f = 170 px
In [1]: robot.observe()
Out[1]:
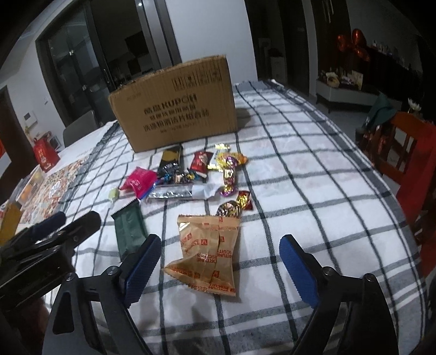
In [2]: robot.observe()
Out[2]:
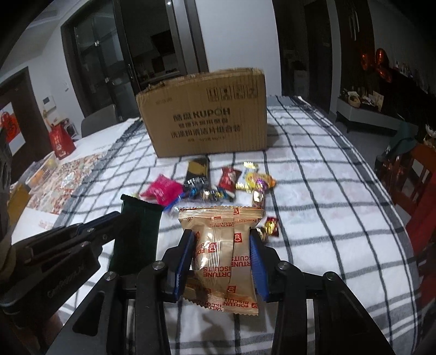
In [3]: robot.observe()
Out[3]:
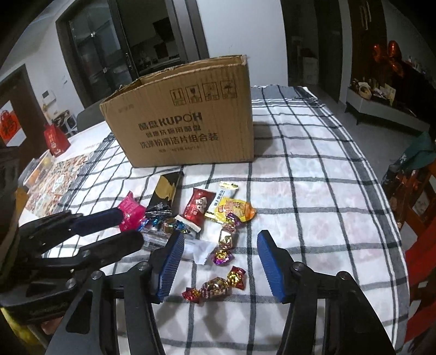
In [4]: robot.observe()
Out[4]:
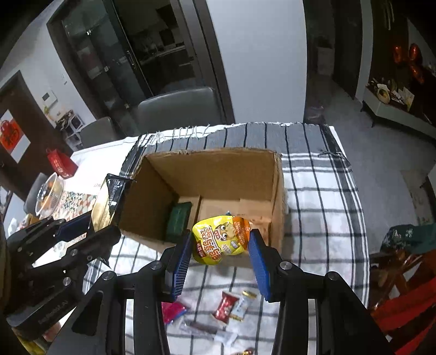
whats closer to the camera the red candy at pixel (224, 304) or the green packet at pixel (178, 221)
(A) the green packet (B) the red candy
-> (B) the red candy
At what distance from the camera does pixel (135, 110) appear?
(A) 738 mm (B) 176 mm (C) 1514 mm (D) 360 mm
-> (C) 1514 mm
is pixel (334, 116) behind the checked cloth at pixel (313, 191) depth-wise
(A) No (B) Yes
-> (B) Yes
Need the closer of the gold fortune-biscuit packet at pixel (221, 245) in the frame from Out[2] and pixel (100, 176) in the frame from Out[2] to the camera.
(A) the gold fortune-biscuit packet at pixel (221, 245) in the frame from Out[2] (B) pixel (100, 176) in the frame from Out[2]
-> (A) the gold fortune-biscuit packet at pixel (221, 245) in the frame from Out[2]
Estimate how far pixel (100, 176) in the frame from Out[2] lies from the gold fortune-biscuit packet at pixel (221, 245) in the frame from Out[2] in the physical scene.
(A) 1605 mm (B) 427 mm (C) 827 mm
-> (B) 427 mm
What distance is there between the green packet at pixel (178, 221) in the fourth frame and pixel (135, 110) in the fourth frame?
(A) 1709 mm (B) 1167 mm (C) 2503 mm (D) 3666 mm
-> (A) 1709 mm
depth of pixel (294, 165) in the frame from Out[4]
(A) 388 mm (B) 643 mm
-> (A) 388 mm
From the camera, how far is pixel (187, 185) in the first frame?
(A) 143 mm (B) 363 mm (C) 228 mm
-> (C) 228 mm
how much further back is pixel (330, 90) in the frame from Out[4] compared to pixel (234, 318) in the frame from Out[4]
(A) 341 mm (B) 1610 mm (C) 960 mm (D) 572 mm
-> (B) 1610 mm
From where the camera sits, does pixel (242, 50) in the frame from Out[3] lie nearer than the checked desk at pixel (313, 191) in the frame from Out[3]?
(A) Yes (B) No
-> (B) No
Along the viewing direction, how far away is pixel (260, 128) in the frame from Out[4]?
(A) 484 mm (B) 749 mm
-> (A) 484 mm
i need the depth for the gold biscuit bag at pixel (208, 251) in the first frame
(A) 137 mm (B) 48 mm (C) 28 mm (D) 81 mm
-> (A) 137 mm
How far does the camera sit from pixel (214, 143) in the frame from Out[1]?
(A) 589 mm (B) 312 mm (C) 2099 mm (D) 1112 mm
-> (B) 312 mm
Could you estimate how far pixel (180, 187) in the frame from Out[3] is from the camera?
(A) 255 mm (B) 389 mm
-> (A) 255 mm
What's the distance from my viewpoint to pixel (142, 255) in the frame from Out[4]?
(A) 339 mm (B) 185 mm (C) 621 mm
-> (A) 339 mm
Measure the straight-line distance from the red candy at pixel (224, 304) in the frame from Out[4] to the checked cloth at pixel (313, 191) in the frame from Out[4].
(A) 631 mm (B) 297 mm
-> (B) 297 mm
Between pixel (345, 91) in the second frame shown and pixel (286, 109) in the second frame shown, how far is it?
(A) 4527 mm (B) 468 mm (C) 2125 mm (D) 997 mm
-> (C) 2125 mm
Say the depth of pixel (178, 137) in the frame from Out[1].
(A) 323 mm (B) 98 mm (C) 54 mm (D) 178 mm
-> (A) 323 mm
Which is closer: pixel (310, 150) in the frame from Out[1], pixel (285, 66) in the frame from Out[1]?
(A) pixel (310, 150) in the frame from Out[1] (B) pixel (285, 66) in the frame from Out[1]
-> (A) pixel (310, 150) in the frame from Out[1]
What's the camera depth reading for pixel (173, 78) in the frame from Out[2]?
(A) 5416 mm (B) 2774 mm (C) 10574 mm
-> (B) 2774 mm
